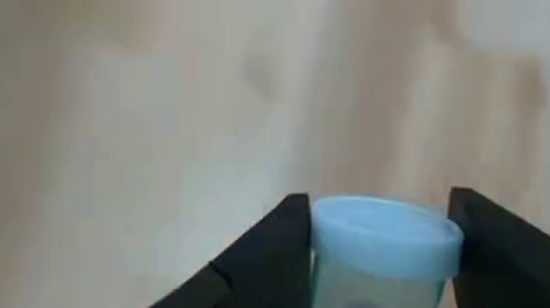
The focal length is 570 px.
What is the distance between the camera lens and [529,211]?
0.598 feet

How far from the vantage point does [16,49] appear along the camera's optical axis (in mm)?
222

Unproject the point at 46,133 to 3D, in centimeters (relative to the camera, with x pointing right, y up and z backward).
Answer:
(-8.4, 0.8, -21.6)

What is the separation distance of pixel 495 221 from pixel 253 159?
12.2 centimetres

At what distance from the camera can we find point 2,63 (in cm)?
22.3

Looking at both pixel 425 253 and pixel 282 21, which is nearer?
pixel 425 253

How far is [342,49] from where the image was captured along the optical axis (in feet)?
0.655

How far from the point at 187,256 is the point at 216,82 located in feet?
0.205

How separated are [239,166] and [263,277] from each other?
0.426ft

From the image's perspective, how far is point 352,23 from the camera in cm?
20.0

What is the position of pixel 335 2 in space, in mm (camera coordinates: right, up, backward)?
(22, 55, -202)

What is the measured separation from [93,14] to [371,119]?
11.3 centimetres

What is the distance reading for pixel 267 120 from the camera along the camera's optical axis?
202 mm

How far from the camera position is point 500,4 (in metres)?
0.191

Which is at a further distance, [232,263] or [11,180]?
[11,180]

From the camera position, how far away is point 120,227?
20.7cm

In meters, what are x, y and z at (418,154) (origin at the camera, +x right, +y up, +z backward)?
(0.050, 0.000, -0.191)

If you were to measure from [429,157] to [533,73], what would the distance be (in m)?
0.047

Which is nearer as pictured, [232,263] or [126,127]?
[232,263]

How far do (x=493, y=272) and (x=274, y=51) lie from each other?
14.0 cm

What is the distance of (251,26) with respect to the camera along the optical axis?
20.7 centimetres
